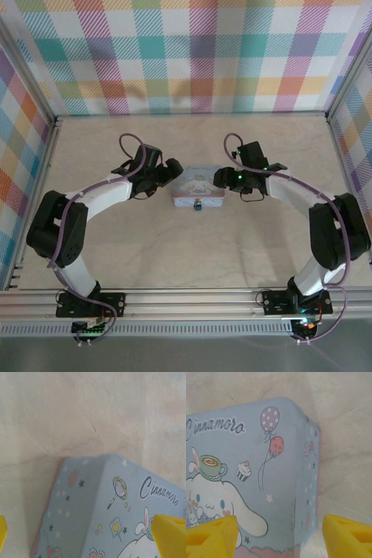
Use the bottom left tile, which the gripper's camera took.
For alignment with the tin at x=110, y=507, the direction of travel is right.
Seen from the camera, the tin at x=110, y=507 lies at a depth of 11.4 centimeters.
